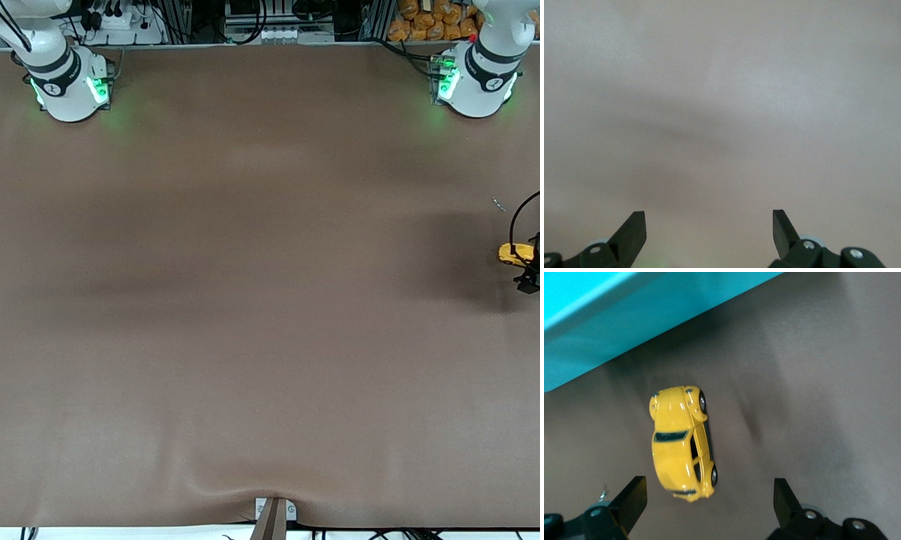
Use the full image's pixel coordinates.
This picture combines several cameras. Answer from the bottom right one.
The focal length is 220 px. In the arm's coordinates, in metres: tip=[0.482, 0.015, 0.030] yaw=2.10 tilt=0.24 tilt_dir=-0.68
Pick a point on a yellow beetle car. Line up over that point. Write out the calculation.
Yellow beetle car: pixel (682, 442)
Spot straight below the gripper: (710, 490)
Gap right in the image ≈ -0.016 m
Gap up in the image ≈ 0.040 m
Image right, in the arm's axes = (cos(yaw), sin(yaw)) = (cos(2.10), sin(2.10)) = (-0.505, 0.863)
Image up, in the arm's axes = (-sin(yaw), cos(yaw)) = (-0.863, -0.505)
Move = gap right × image right + gap up × image up = -0.016 × (-0.505, 0.863) + 0.040 × (-0.863, -0.505) = (-0.026, -0.034) m
Goal = tip + move = (0.482, 0.015) + (-0.026, -0.034) = (0.456, -0.019) m
Length of the move = √((-0.026)² + (-0.034)²) = 0.043 m
Lined up before moving (within 0.02 m)? 0.043 ≥ 0.02, so no
